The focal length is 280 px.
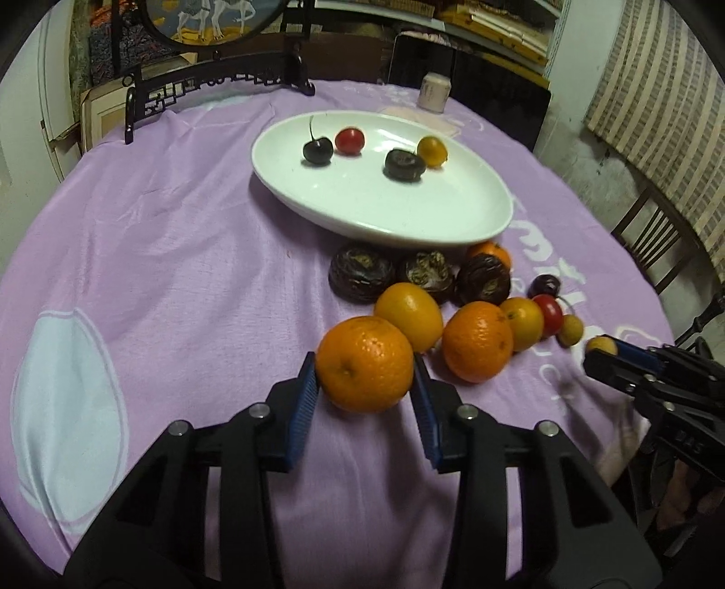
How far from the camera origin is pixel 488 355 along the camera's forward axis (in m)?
0.129

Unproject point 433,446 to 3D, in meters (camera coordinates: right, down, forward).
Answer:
(0.020, 0.046, 0.069)

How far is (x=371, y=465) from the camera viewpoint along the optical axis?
0.370 ft

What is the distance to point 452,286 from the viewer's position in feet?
0.575

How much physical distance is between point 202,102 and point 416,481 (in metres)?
0.656

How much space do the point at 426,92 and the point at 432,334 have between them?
58.7 cm

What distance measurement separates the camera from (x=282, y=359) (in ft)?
0.460

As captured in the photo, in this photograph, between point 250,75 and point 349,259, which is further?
point 250,75

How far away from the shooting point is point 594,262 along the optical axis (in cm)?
26.4

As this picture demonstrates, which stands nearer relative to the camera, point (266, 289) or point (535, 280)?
point (266, 289)

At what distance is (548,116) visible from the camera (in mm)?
1185

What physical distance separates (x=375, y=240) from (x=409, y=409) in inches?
4.11

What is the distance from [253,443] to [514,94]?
171.6 centimetres

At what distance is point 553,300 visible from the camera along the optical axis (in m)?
0.174

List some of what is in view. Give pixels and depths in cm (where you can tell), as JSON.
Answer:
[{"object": "white oval plate", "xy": [390, 214], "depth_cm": 22.7}, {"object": "dark fruit", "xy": [405, 163], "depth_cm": 25.3}, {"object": "small yellow fruit", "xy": [432, 152], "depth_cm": 28.3}, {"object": "large orange", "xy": [364, 364], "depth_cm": 9.7}, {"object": "red tomato", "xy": [350, 140], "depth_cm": 26.6}, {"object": "chair", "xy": [651, 235]}]

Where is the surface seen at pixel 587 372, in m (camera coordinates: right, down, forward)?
(0.138, 0.052, 0.124)

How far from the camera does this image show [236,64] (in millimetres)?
376

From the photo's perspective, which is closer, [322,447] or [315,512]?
[315,512]
